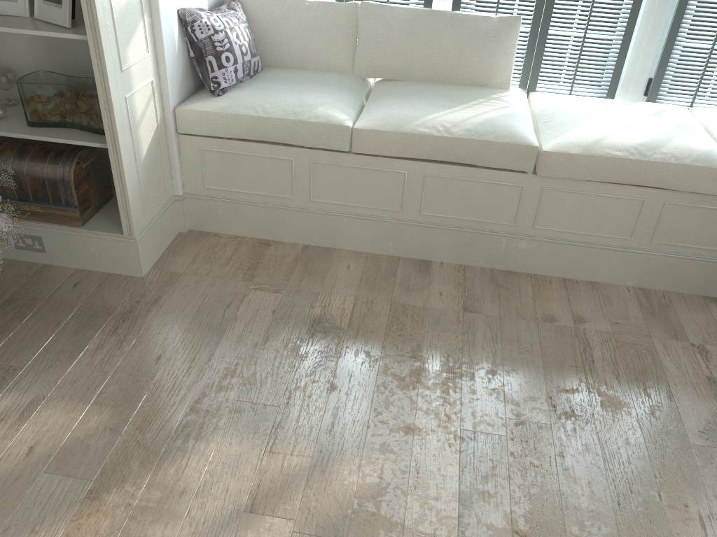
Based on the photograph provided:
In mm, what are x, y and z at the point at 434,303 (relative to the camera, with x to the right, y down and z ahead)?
(322, 150, 2634)

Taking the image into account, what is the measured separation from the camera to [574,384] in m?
2.27

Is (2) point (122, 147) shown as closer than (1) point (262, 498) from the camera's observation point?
No

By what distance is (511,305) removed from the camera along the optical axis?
8.70 feet

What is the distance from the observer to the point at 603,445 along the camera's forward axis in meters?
2.04

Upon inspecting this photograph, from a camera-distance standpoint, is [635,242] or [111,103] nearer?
[111,103]

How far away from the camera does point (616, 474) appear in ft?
6.38

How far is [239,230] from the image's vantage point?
118 inches

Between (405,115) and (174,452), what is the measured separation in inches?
64.6

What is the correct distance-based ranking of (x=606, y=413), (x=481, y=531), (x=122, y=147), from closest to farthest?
(x=481, y=531) < (x=606, y=413) < (x=122, y=147)

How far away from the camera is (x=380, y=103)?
111 inches

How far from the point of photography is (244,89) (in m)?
2.83

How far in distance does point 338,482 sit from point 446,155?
4.65 feet

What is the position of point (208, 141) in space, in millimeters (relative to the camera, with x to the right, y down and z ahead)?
(-667, -564, 2758)

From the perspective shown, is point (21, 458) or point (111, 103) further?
point (111, 103)

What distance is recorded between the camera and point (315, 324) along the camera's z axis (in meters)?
2.47

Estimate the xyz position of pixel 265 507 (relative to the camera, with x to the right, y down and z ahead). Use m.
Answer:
(-0.27, 0.69, 1.78)

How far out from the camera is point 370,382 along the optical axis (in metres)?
2.22

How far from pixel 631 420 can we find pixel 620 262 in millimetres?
866

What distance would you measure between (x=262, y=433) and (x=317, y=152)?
1259 mm

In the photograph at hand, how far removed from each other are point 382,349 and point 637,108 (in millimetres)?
1683

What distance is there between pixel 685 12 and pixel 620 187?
98 centimetres

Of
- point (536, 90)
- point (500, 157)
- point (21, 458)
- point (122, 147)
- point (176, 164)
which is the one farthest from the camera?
point (536, 90)
